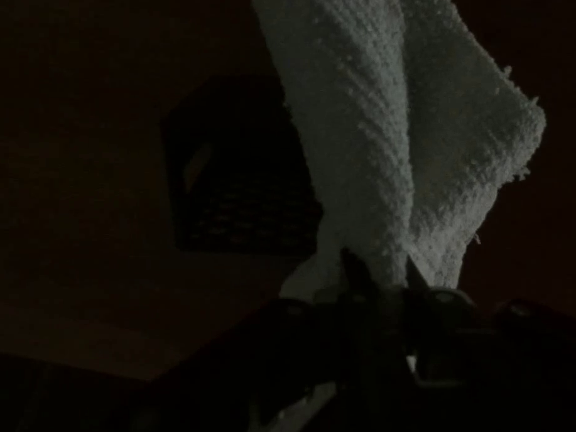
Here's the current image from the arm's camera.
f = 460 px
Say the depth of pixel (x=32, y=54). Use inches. Roughly 14.4 inches from the viewpoint.
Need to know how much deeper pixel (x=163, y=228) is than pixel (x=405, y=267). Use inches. Roughly 11.4 inches farther from the camera.
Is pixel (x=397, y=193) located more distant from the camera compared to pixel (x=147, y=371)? Nope
